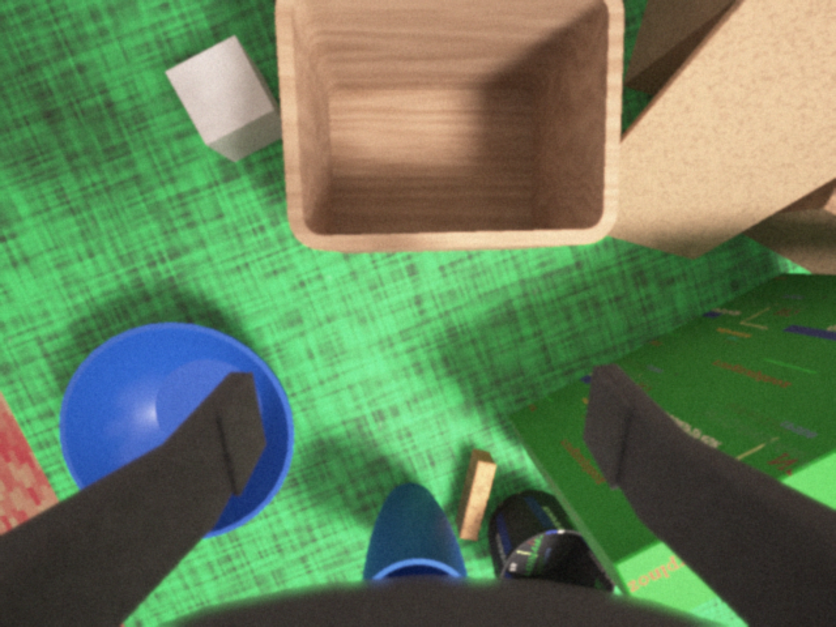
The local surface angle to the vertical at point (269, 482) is 22 degrees.
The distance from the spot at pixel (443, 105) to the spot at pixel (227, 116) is 4.8 inches.
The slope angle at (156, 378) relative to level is 37 degrees.
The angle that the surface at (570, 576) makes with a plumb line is 5 degrees.
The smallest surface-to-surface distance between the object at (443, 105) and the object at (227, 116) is 0.7 inches.
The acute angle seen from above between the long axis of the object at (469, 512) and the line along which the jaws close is 76 degrees.
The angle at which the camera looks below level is 82 degrees.
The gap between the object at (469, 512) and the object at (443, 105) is 5.2 inches.
